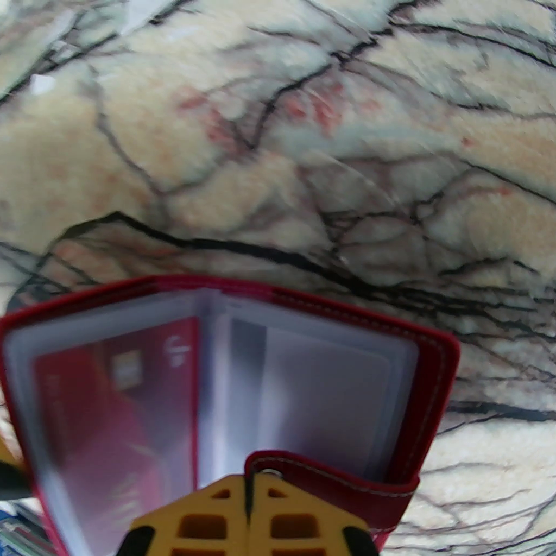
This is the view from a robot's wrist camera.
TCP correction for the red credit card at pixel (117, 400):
Left by 39 mm and up by 13 mm.
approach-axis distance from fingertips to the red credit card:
9 mm.
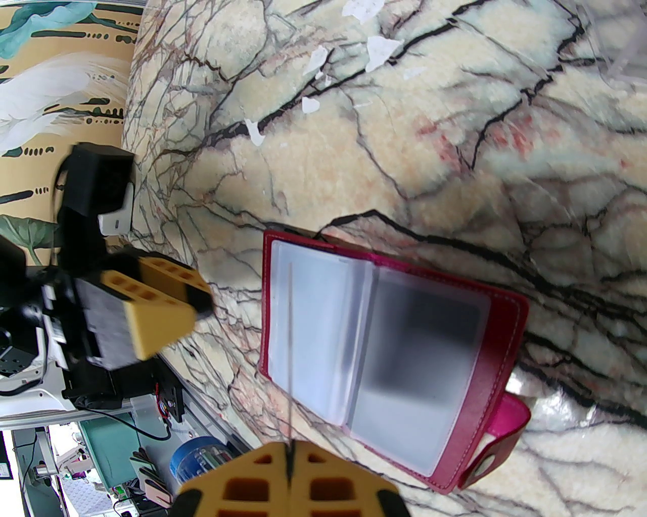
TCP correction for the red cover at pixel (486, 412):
Right by 77 mm and down by 20 mm.
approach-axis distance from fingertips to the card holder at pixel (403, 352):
49 mm.
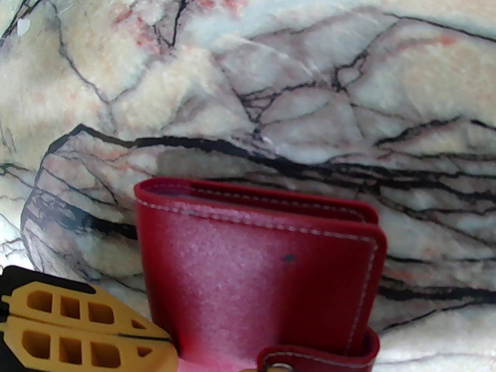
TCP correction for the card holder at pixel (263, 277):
Left by 3 mm and up by 23 mm.
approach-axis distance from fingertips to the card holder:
10 mm.
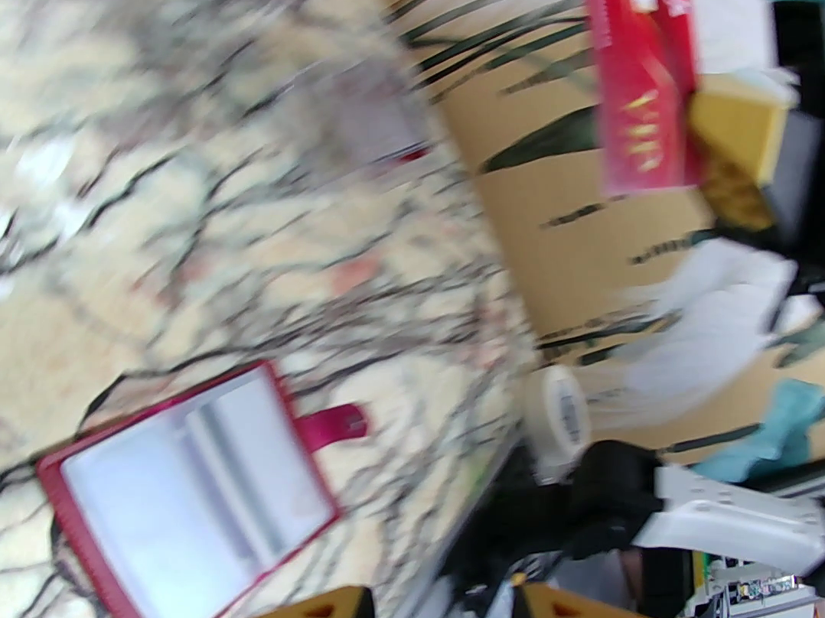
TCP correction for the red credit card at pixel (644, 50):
Right by 79 mm and up by 110 mm.
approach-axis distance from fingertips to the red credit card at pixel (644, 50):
108 mm.
